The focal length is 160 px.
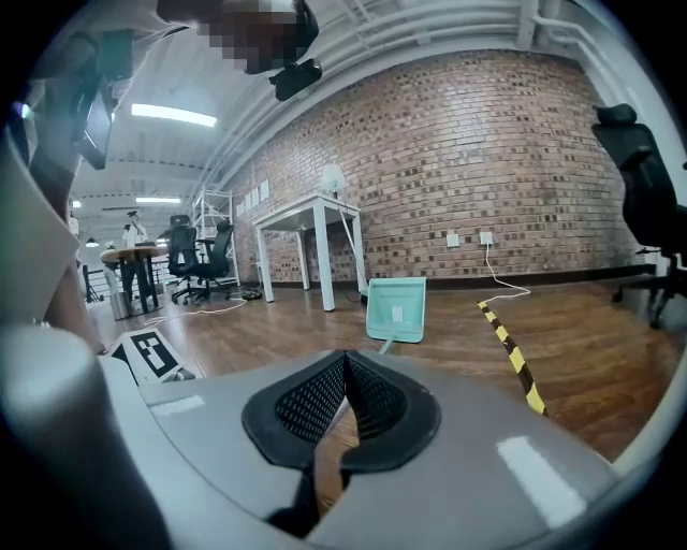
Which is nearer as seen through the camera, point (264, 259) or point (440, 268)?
point (440, 268)

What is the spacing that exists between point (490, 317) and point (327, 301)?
90.0 centimetres

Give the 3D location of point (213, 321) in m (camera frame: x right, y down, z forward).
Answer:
(-0.962, 0.358, 0.930)

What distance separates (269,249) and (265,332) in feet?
5.701

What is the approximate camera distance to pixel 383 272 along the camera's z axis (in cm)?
140.8

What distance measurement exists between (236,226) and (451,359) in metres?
3.551

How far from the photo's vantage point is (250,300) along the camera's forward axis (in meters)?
1.554

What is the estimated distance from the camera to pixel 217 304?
4.741ft

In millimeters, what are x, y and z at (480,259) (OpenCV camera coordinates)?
(985, -91, 1001)

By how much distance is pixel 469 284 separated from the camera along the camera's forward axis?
1055 millimetres

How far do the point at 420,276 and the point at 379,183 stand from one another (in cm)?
88.3

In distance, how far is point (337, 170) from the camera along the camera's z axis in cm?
119.8

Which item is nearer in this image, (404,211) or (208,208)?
(404,211)

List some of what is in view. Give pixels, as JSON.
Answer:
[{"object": "brick wall", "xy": [483, 141]}]

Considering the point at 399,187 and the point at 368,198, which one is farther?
the point at 368,198

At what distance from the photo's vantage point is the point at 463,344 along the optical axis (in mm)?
463

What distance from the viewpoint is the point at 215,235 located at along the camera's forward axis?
8.501 ft

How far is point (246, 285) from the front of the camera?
2.731m
